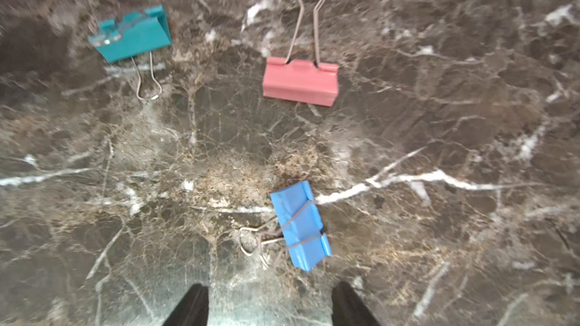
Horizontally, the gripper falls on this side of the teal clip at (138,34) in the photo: right
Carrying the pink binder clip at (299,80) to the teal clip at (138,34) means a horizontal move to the left in the frame.
